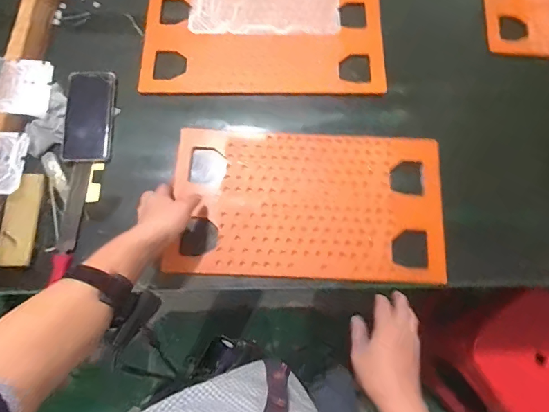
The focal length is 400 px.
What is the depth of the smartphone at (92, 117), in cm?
68.0
